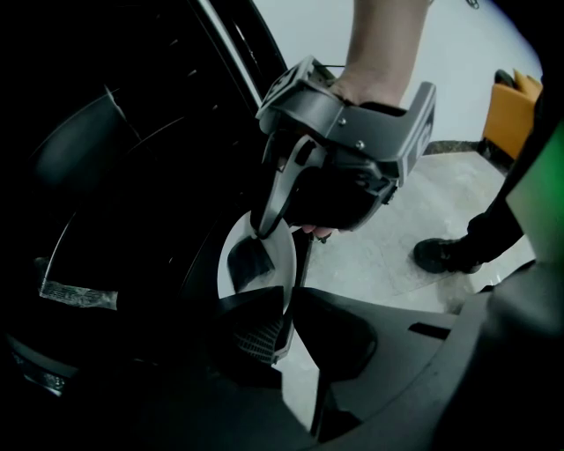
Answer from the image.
Operator: Give me the range from the camera to the surface at (404,245). Answer in centimeters. Round it. Spell it out.
Robot: Thirty-four centimetres
Operator: Find the plate and give the pixel.
Robot: (282,255)
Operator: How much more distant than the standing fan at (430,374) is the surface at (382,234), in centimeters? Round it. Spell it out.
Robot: Not found
